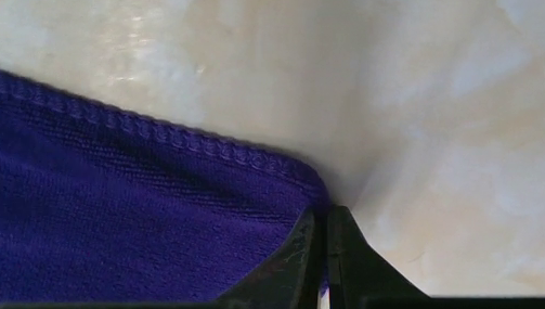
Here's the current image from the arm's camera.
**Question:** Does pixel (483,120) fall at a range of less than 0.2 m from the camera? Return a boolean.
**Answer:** true

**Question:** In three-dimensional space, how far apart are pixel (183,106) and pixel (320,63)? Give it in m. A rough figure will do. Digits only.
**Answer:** 0.04

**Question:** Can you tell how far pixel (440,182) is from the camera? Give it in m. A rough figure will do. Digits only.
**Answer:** 0.15

